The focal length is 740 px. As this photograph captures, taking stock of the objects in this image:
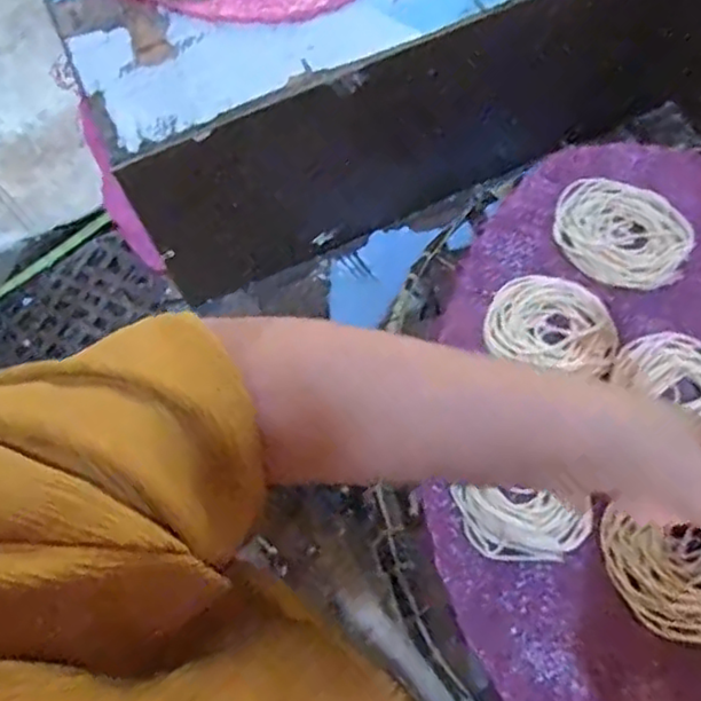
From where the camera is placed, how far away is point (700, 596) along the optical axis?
0.384 m

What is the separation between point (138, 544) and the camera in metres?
0.238

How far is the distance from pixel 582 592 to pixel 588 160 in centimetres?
26.0

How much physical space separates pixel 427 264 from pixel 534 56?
24.0 cm

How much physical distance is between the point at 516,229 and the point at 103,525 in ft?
1.037

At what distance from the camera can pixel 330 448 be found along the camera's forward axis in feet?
1.115

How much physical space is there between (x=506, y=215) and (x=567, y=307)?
6.9 centimetres

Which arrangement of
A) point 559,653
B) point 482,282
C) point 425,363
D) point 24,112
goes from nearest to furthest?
point 425,363 → point 559,653 → point 482,282 → point 24,112

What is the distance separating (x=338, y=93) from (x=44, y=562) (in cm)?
36.1

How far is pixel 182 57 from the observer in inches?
18.87

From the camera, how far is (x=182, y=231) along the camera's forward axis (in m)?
0.541

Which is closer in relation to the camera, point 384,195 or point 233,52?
point 233,52

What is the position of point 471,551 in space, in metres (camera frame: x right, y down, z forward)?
(0.063, 0.103, 0.400)

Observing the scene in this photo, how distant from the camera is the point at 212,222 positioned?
1.824ft

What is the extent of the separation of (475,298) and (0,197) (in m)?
1.239

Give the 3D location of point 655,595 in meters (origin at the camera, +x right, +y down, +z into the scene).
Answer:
(0.152, 0.120, 0.387)

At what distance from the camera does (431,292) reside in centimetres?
45.1

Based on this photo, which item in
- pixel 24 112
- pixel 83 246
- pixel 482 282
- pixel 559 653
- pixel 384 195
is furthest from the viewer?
pixel 83 246

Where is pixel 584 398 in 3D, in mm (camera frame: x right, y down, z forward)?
(102, 20, 327)

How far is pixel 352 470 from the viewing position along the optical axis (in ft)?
1.129

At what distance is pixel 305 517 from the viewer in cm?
61.2

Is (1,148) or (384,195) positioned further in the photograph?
(1,148)
